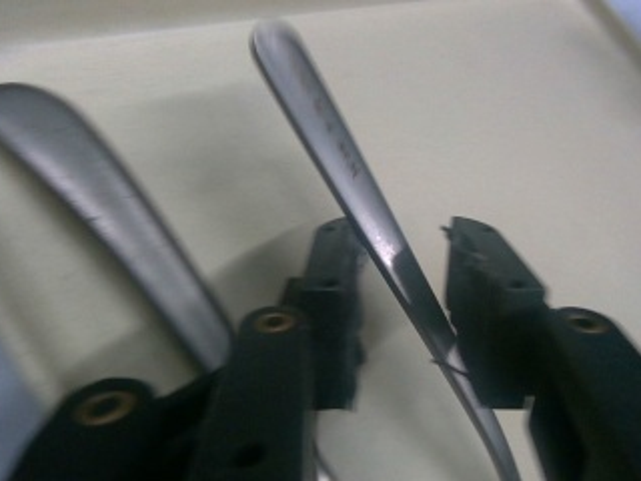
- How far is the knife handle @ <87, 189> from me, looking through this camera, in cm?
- Roughly 9.7 cm.
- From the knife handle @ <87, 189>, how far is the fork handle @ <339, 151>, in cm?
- They're about 5.7 cm apart.
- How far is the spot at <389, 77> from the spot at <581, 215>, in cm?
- Roughly 10.5 cm.
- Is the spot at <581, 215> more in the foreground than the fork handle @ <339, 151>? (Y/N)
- N
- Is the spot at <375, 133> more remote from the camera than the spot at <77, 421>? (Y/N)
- Y
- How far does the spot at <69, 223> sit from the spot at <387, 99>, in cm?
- About 11.0 cm.
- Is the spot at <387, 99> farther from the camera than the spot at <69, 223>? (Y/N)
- Y
